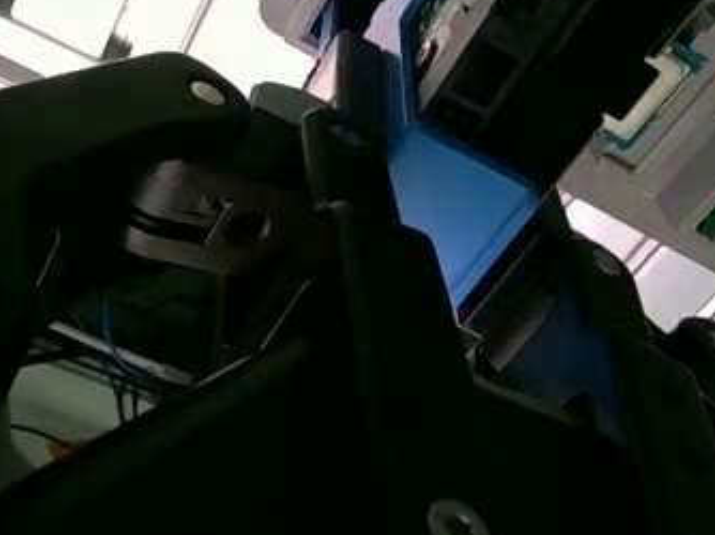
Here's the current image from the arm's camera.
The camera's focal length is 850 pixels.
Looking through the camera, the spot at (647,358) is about 10.1 cm away.
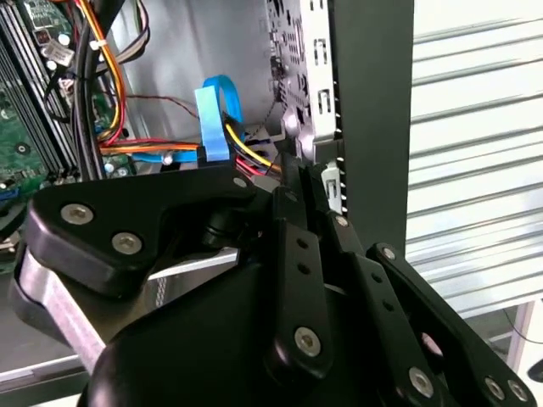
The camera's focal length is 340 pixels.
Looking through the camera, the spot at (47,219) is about 6.6 cm away.
